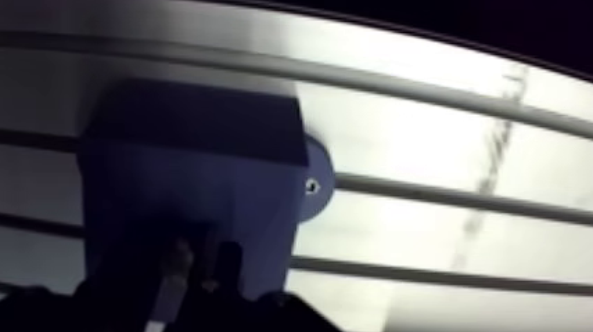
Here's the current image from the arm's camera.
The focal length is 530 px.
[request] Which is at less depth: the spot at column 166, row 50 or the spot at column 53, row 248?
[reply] The spot at column 166, row 50.
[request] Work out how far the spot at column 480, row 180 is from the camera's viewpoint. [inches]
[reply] Around 9.9 in.
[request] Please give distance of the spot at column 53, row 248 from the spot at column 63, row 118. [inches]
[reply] Around 3.0 in.
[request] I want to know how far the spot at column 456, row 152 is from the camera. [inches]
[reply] Around 9.7 in.
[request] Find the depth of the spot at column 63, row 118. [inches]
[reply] Around 9.0 in.
